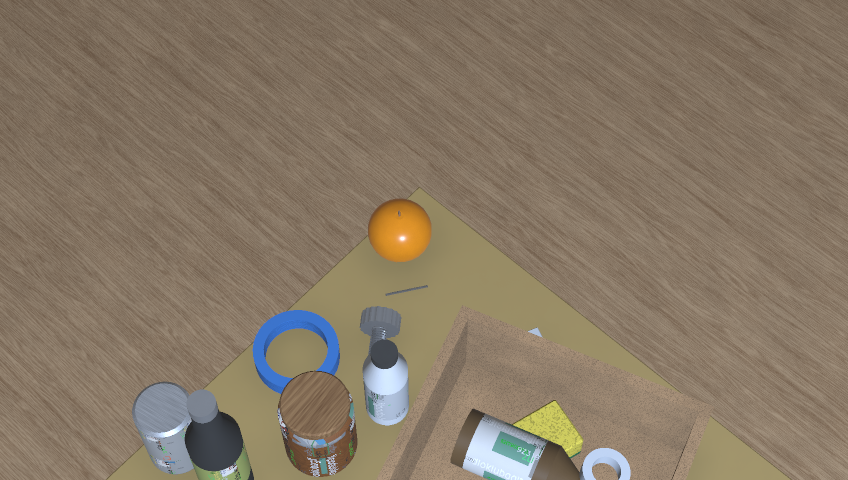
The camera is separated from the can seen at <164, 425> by 1.62 m.
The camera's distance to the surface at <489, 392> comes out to 1.77 m.
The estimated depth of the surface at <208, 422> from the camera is 1.53 m.
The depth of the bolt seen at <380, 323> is 1.77 m.
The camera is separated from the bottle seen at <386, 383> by 1.65 m.
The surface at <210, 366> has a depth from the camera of 2.52 m.
